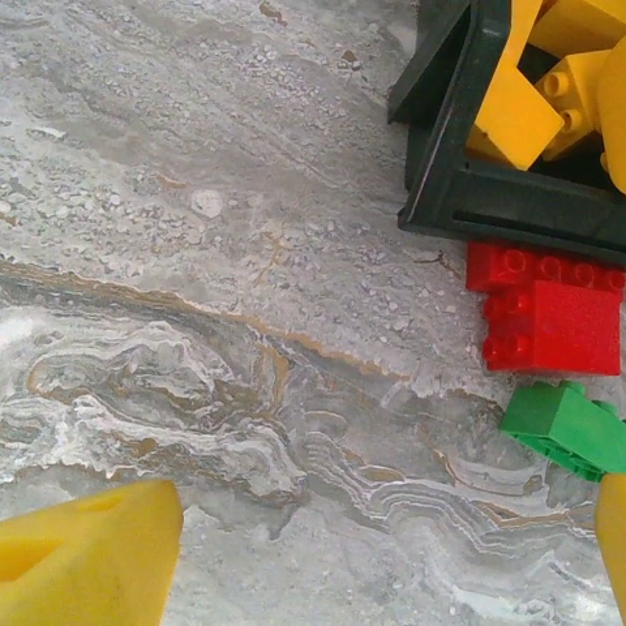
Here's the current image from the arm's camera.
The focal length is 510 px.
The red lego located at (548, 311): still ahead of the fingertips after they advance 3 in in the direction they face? yes
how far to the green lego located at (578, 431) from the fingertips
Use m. 0.11 m
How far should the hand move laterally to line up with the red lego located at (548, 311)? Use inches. right by 2 in
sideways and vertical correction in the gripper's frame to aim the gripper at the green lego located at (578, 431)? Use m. right by 0.07 m / down by 0.04 m
